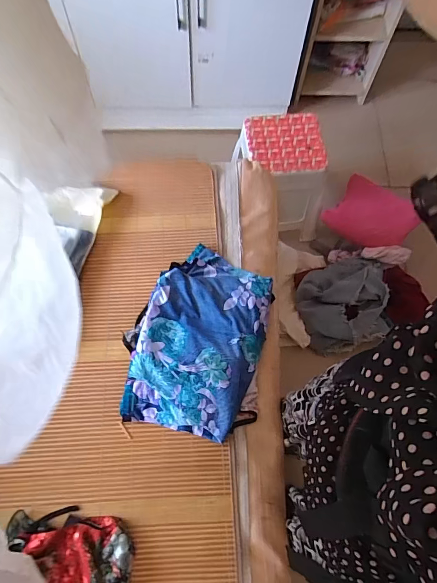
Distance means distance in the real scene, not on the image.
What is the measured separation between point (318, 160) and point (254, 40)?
0.577 m

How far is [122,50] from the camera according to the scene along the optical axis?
1.486m

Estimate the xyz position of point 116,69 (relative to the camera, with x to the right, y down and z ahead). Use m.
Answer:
(-0.394, -0.819, 1.533)

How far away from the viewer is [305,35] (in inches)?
57.79

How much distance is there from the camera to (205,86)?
1.588 meters

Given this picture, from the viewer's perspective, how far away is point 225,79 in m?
1.571

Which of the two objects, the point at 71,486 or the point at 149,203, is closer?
the point at 71,486

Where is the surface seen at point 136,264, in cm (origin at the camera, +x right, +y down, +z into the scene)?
(-17.9, -5.2, 80.1)

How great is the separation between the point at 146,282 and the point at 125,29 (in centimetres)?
111.5

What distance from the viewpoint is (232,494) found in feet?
1.916

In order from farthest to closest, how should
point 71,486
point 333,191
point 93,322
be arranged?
1. point 333,191
2. point 93,322
3. point 71,486

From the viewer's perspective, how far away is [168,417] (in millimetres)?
626

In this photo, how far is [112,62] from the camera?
151.1cm

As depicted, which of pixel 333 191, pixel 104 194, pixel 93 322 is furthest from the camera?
pixel 333 191

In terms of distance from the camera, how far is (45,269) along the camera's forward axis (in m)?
0.483

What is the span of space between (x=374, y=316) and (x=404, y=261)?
0.675ft

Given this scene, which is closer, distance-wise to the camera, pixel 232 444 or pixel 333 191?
pixel 232 444

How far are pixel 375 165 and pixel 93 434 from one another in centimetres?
140.0

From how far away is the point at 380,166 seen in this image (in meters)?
1.507

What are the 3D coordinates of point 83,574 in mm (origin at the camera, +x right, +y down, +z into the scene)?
(-221, 461, 511)

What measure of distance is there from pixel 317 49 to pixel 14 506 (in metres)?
1.908

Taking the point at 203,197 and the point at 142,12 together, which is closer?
the point at 203,197

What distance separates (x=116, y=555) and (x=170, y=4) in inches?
62.06
